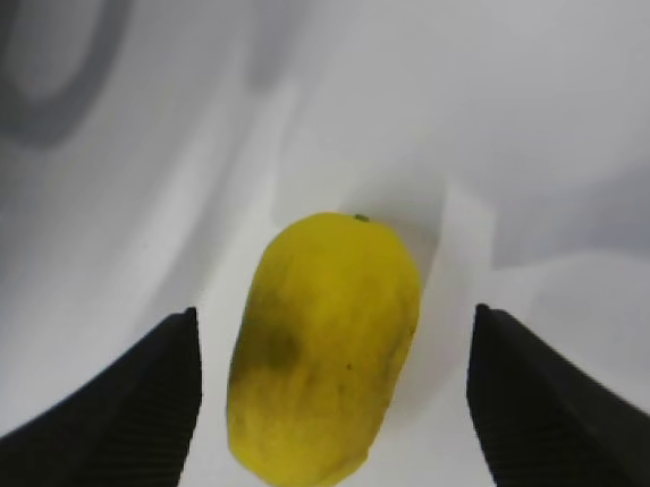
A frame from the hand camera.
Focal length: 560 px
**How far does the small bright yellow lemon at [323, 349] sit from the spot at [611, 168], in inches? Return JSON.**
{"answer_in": 3.6}

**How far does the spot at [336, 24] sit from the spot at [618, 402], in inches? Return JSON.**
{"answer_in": 4.7}

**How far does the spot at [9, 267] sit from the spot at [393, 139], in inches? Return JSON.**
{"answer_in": 5.6}

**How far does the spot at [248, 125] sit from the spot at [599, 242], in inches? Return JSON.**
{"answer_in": 4.1}

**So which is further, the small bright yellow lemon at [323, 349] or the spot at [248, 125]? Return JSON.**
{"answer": "spot at [248, 125]"}

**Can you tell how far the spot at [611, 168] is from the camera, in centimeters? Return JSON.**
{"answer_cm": 14.4}

